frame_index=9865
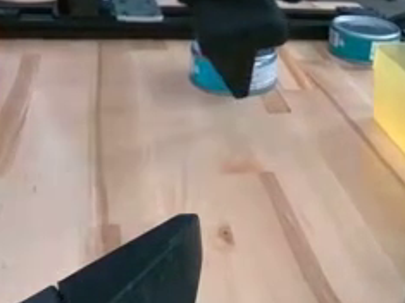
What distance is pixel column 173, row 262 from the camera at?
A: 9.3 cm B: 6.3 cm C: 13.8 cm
A
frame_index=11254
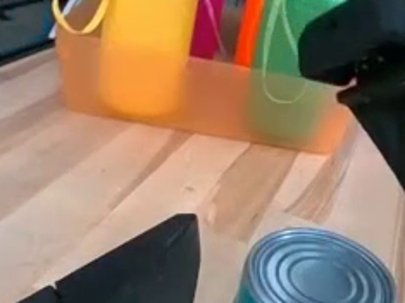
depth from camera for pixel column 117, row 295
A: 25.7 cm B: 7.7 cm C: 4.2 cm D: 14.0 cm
B
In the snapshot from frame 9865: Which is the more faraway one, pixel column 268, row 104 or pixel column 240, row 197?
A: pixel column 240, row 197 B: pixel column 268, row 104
B
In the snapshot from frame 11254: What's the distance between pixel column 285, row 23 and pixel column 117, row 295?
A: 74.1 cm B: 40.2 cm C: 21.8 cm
B
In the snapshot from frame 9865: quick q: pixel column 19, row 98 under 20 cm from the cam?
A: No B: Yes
A
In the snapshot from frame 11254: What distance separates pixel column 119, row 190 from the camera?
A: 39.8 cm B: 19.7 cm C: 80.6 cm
A
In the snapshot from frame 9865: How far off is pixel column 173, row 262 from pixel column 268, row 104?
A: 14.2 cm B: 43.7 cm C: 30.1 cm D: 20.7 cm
B
